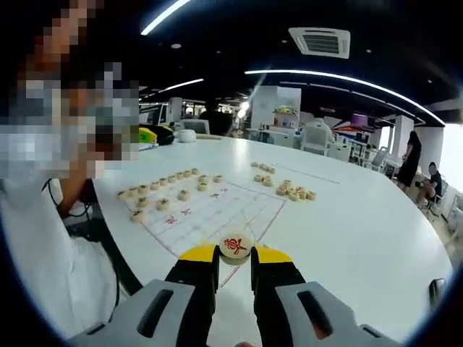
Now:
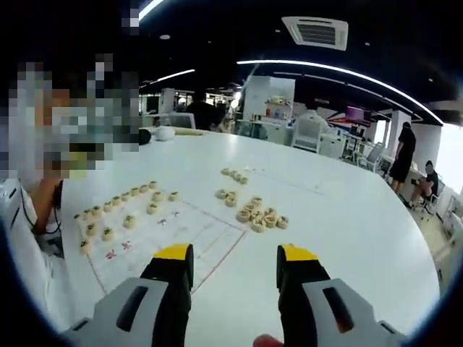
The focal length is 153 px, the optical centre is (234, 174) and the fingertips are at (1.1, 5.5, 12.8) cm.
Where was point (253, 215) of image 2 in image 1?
[288, 190]
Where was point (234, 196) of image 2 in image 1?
[269, 179]
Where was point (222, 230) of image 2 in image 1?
[267, 200]
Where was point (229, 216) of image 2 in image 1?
[269, 192]
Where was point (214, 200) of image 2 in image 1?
[253, 182]
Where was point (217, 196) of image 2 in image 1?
[254, 180]
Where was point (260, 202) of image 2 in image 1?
[290, 183]
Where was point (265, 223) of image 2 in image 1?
[299, 195]
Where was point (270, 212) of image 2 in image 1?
[300, 189]
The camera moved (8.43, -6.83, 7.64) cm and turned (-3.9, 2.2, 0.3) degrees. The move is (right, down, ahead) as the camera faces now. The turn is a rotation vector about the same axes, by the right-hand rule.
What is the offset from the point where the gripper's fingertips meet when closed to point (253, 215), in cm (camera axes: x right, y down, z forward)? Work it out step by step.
In image 1: (288, 190)
Lens distortion: small
With the camera's turn undone = (288, 190) rotated by (3.9, -2.2, -0.3) degrees = (281, 179)
Shift in y = 179 - 215 = -36 px
Pixels from centre = 179 - 174 = 5 px
Depth = (focal length * move down - pixels from centre * move ahead) / shift = (153 * (-6.83) - 5 * 7.64) / (-36) = (-1044.99 - 38.2) / (-36) = -1083.19 / (-36) = 30.1 cm
Right of the camera: about 3.8 cm
Down from the camera: about 8.3 cm
Offset = (right, down, depth) - fingertips = (3.8, 8.3, 30.1) - (1.1, 5.5, 12.8) = (2.7, 2.8, 17.3) cm
Between the fingers? no
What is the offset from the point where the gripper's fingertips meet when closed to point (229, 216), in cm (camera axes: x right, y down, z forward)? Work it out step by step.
In image 1: (269, 192)
Lens distortion: small
With the camera's turn undone = (269, 192) rotated by (3.9, -2.2, -0.3) degrees = (263, 181)
Shift in y = 181 - 216 = -35 px
Pixels from centre = 181 - 174 = 7 px
Depth = (focal length * move down - pixels from centre * move ahead) / shift = (153 * (-6.83) - 7 * 7.64) / (-35) = (-1044.99 - 53.48) / (-35) = -1098.47 / (-35) = 31.4 cm
Right of the camera: about -1.0 cm
Down from the camera: about 8.9 cm
Offset = (right, down, depth) - fingertips = (-1.0, 8.9, 31.4) - (1.1, 5.5, 12.8) = (-2.1, 3.4, 18.6) cm
Between the fingers? no
